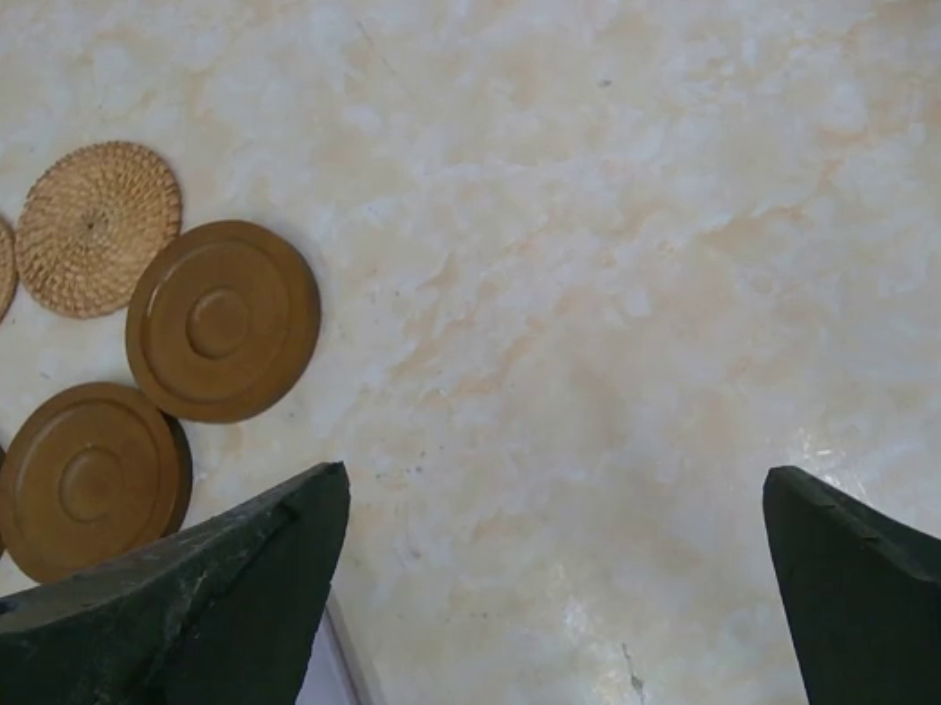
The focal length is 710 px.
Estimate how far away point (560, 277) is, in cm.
34.9
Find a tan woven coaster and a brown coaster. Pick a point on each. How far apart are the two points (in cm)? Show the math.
Tan woven coaster: at (99, 214), depth ≈ 39.9 cm
Brown coaster: at (224, 319), depth ≈ 37.1 cm
Difference in the image plane ≈ 10.6 cm
Depth difference = 39.9 - 37.1 = 2.8 cm
Total distance = sqrt(difference in the image plane^2 + depth difference^2) = sqrt(10.6^2 + 2.8^2) = 11.0 cm
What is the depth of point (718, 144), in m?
0.347
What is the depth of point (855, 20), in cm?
34.6
